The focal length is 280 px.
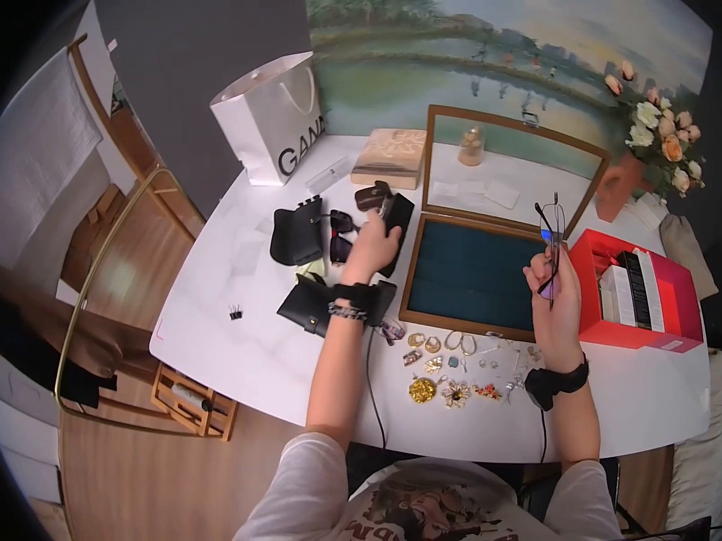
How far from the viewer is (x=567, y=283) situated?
254 millimetres

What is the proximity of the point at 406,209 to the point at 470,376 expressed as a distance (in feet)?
1.09

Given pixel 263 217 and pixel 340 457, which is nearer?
pixel 340 457

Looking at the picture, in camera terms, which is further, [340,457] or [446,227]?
[446,227]

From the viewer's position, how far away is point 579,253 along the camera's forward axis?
0.46 metres

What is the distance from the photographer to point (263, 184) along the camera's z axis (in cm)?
77.0

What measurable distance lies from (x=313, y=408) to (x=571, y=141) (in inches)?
24.12

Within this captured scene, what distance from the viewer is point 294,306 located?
524 mm

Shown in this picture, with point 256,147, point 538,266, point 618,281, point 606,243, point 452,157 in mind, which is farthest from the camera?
point 452,157

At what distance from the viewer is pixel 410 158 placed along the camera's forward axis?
2.301ft

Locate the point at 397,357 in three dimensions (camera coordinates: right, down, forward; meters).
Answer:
(0.061, 0.152, 0.467)

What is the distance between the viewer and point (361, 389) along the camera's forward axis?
1.306ft

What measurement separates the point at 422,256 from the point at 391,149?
0.37 m

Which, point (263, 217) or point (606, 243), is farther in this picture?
point (263, 217)

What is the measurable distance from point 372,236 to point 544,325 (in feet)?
0.90

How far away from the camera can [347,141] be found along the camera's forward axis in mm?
841

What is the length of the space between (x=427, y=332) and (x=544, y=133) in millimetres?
422

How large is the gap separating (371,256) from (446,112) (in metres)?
0.28

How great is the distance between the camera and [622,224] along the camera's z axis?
0.53 metres

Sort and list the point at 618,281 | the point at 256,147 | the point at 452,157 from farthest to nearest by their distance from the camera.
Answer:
1. the point at 452,157
2. the point at 256,147
3. the point at 618,281

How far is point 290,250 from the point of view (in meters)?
0.60

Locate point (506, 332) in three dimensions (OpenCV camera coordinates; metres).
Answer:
(0.266, 0.114, 0.449)

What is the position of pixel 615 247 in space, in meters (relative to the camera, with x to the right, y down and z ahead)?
(0.577, -0.064, 0.433)
